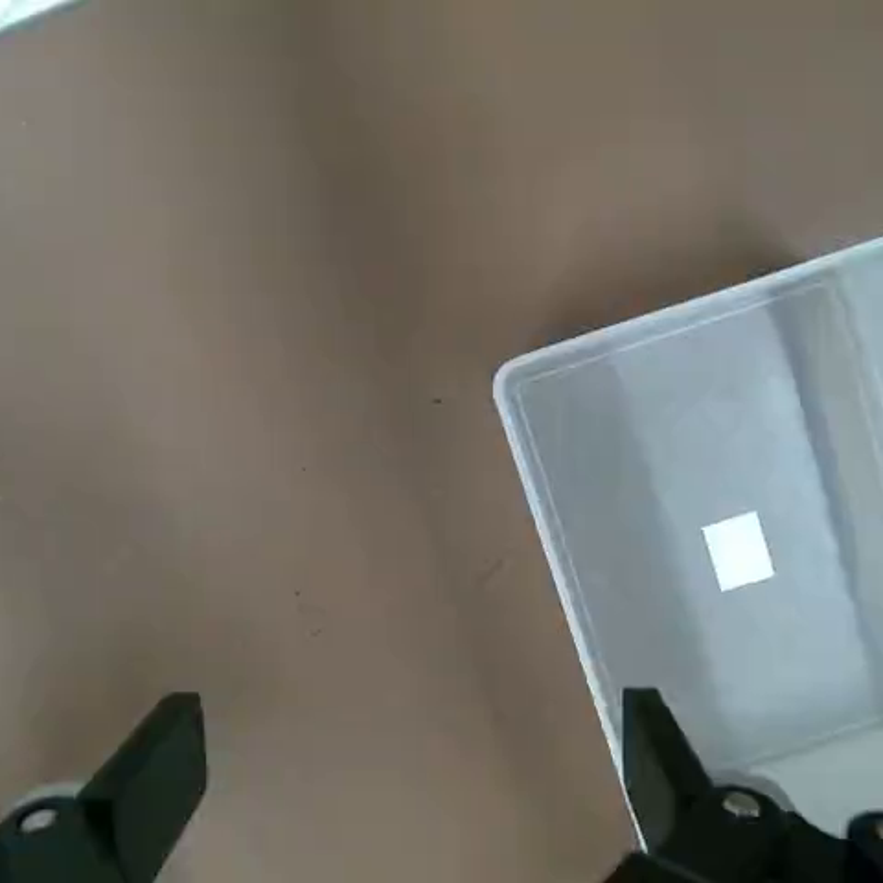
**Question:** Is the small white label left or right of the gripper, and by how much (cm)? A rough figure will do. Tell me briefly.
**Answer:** 19cm to the right, more or less.

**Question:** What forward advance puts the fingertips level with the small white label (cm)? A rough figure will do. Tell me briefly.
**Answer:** 30cm forward.

